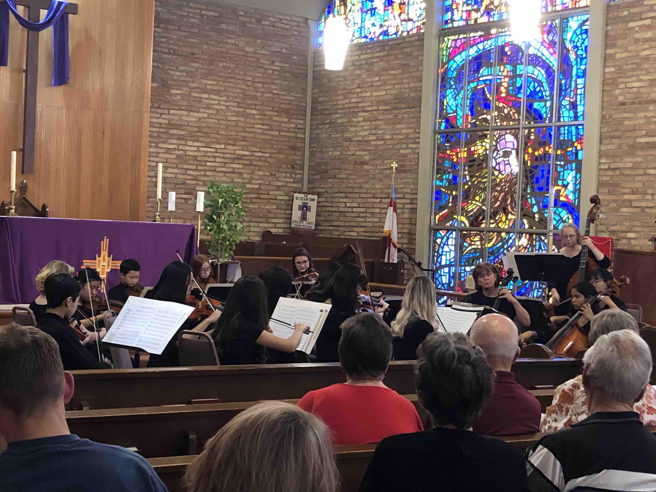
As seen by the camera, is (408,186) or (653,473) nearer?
(653,473)

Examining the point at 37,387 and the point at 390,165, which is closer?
the point at 37,387

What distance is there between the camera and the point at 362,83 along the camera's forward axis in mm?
11922

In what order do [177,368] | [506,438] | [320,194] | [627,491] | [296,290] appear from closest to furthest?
[627,491] < [506,438] < [177,368] < [296,290] < [320,194]

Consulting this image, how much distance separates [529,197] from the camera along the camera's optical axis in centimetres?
1034

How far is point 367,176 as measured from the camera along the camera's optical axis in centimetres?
1187

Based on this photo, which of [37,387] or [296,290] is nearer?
[37,387]

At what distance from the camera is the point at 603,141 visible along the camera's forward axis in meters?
9.39

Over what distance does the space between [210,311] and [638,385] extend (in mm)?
3733

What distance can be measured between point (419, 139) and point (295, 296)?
5.55 metres

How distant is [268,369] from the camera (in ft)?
12.2

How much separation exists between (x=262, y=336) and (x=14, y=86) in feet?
18.4

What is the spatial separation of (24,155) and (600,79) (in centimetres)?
675

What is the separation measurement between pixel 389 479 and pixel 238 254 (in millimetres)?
9418

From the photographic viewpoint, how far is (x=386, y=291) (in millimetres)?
10250

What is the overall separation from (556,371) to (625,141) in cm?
551

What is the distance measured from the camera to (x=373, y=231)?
38.6ft

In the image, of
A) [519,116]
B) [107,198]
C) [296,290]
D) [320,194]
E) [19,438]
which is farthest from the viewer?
[320,194]

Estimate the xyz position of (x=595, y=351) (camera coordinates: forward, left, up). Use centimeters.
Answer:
(232, -80, -32)

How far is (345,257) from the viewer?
33.0 feet

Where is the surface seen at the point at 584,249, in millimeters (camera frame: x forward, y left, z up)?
(6613, -2193, -29)

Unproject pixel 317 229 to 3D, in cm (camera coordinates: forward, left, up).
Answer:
(1245, 17, 26)

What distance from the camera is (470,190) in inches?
433
